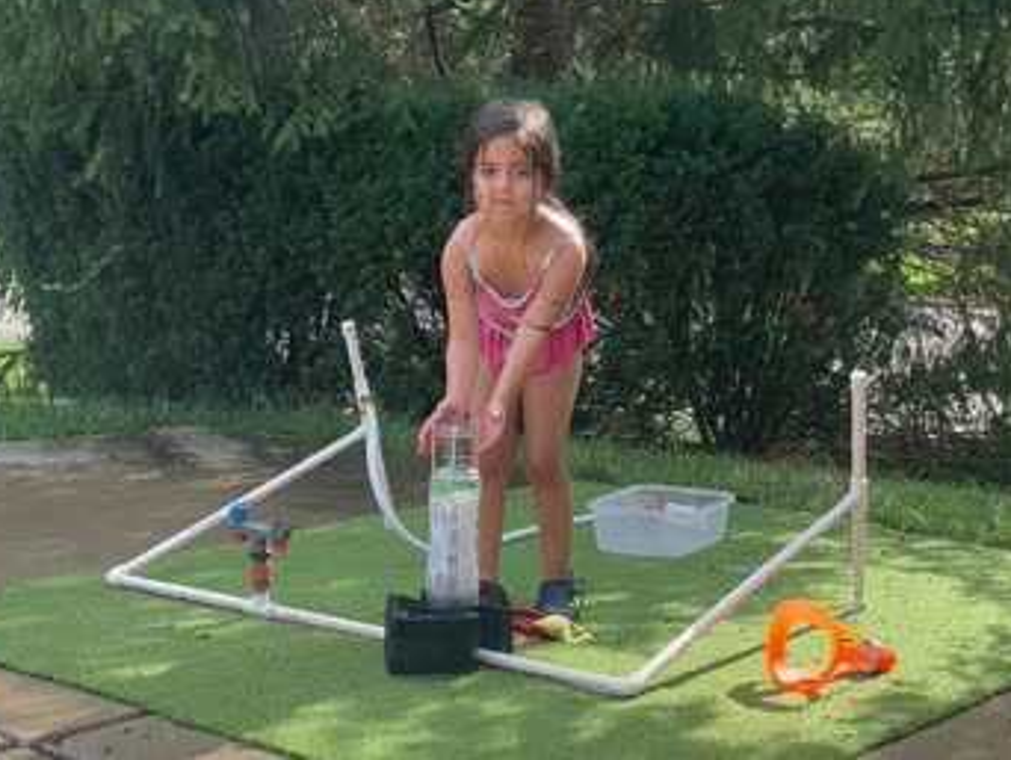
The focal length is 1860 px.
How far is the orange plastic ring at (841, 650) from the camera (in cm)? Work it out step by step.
Endpoints: (763, 655), (897, 656)
Physical size: about 34.9 cm
Size in pixels = sqrt((897 - 763)^2 + (656 - 655)^2) = 134 px
Depth = focal length * physical size / size in pixels = 1860 * 34.9 / 134 = 484.4 cm
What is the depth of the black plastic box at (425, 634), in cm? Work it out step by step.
Endpoints: (384, 634), (478, 634)
Physical size: about 25.1 cm
Size in pixels = 478 - 384 = 94 px
Depth = focal length * physical size / size in pixels = 1860 * 25.1 / 94 = 496.7 cm
